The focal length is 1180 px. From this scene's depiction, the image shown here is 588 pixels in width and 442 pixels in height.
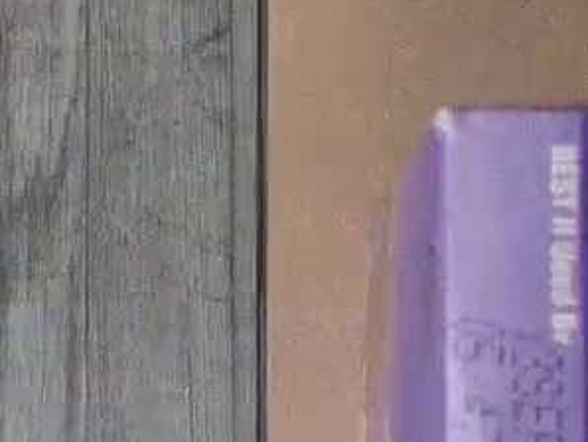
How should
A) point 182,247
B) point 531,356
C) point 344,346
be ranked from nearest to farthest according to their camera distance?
point 531,356, point 344,346, point 182,247

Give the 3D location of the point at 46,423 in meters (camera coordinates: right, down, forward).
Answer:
(-0.079, 0.064, 0.378)

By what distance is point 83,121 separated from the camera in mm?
384

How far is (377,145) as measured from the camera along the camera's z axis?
1.021ft

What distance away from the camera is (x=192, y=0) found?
0.385 meters

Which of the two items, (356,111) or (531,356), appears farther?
(356,111)

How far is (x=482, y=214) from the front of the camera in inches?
4.33

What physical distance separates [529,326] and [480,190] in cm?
1.3

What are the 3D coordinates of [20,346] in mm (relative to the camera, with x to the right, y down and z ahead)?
(-88, 40, 380)

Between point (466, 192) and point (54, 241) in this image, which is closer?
point (466, 192)

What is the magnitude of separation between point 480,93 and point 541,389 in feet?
0.690

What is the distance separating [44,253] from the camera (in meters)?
0.381

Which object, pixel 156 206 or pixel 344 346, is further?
pixel 156 206

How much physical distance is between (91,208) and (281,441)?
0.114 metres

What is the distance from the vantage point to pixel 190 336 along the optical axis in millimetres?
379

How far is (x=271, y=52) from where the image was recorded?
314 mm

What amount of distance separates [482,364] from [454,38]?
0.699 ft

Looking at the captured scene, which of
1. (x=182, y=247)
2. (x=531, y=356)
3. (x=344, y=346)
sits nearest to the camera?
(x=531, y=356)

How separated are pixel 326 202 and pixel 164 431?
0.360ft

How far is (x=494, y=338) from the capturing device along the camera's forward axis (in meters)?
0.109

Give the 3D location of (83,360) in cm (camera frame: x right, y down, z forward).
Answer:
(-6.7, 4.4, 37.9)

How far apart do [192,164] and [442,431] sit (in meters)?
0.277

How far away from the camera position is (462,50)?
311 mm
